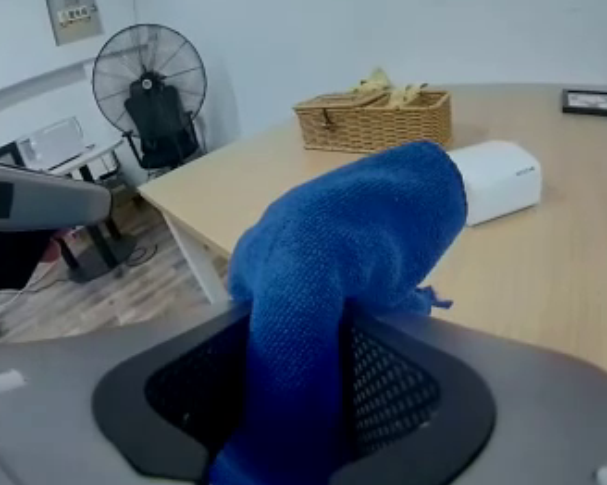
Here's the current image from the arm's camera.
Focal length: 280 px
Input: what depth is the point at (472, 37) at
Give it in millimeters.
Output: 691 millimeters.
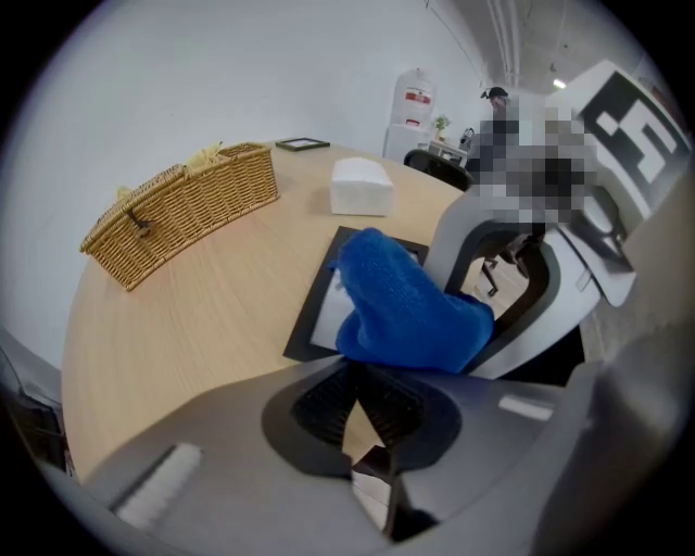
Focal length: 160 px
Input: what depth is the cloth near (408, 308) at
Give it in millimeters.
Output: 63 millimeters.
